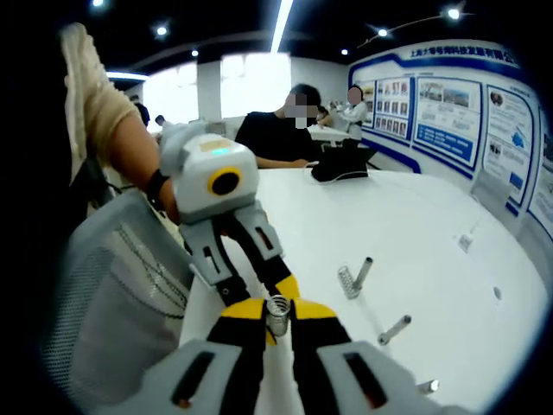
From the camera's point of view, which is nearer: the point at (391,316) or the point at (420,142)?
the point at (391,316)
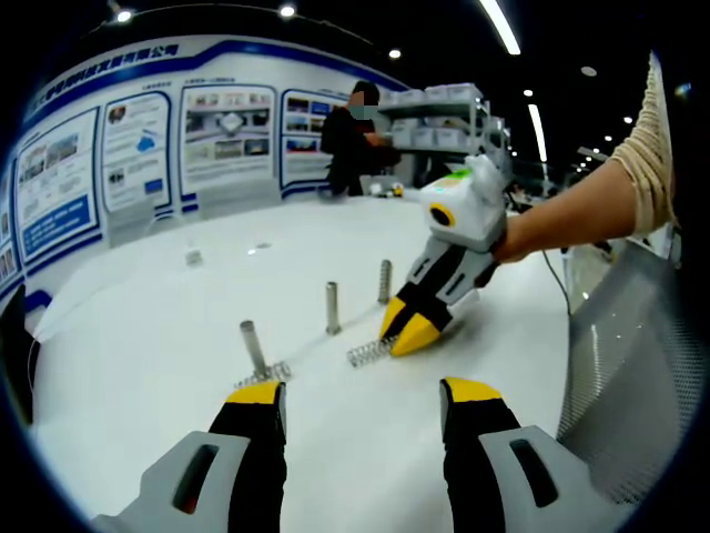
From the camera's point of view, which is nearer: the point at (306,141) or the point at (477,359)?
the point at (477,359)
